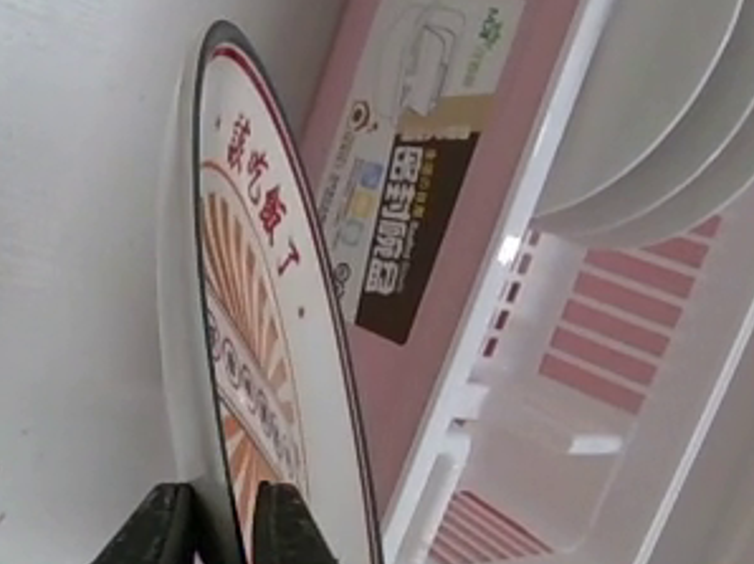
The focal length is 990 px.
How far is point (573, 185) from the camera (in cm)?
39.2
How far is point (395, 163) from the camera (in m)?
0.438
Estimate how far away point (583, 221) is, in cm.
42.3
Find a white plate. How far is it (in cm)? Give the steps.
Location: (674, 13)
Opposite edges: (615, 6), (724, 47)
Size in pixels = sqrt((724 - 615)^2 + (47 - 6)^2) = 116 px
True size: about 4.4 cm
Distance = focal length * true size / size in pixels = 990 * 4.4 / 116 = 37.6 cm
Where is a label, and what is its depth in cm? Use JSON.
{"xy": [438, 49], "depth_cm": 42.6}
